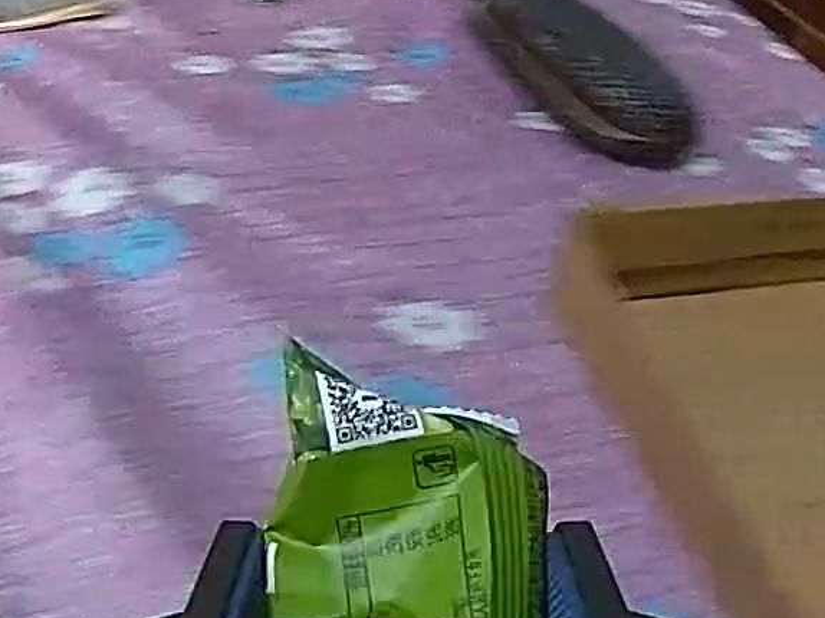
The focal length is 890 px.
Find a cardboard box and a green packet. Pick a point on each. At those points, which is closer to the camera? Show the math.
Cardboard box: pixel (727, 329), depth: about 30.0 cm
Green packet: pixel (408, 525), depth: about 11.2 cm
Comparison: 11.2 < 30.0
Closer: green packet
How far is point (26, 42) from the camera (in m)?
0.381
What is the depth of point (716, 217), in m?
0.295
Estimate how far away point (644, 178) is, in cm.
36.7
